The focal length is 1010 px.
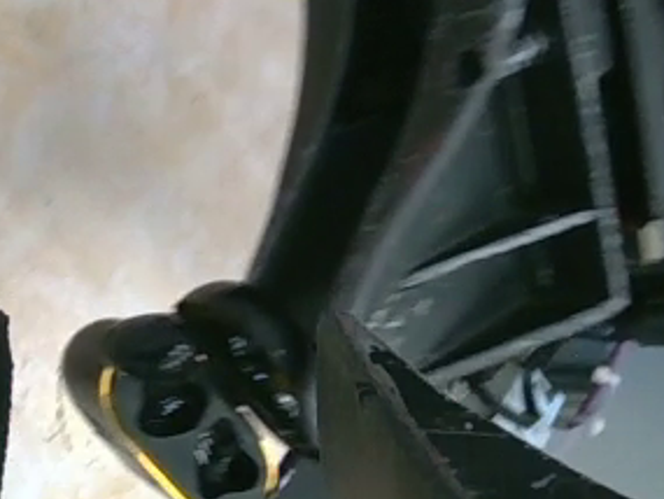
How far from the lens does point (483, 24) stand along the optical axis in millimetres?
207

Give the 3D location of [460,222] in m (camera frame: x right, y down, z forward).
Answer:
(0.026, -0.006, 0.221)

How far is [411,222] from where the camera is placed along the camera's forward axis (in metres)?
0.210

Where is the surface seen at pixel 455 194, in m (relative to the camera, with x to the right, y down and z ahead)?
(0.025, -0.012, 0.217)

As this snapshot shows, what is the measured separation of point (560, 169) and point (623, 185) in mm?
17

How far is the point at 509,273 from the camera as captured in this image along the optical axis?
0.762ft

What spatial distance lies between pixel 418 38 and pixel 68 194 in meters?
0.194

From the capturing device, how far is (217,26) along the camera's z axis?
17.46 inches

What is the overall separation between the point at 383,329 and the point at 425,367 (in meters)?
0.017

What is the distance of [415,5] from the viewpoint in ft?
0.779

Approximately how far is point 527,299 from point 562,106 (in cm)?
4.5

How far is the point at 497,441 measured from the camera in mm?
99

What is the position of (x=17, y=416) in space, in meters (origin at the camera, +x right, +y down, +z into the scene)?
(-0.117, 0.062, 0.363)

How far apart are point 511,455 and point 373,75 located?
5.95 inches

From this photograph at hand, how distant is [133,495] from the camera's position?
397mm

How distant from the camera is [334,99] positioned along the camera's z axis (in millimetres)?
233

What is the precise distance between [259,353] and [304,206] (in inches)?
1.50

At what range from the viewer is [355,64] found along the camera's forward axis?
0.236 meters
